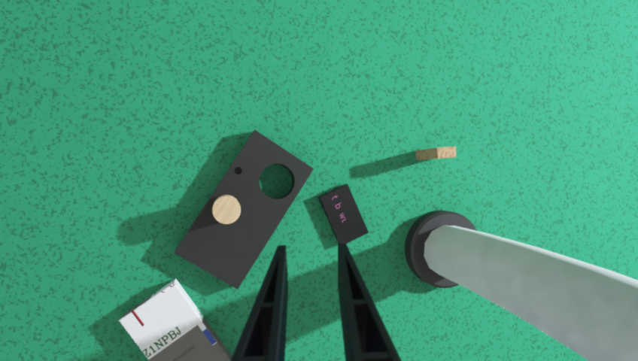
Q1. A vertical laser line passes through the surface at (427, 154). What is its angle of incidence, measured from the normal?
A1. roughly 90 deg

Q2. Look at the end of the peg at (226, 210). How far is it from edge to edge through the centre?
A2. roughly 0.03 meters

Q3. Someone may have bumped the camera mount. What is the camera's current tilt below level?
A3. roughly 77 deg

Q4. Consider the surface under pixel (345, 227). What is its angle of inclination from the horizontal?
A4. roughly 0 deg

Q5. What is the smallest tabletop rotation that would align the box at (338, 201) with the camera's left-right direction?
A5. roughly 66 deg

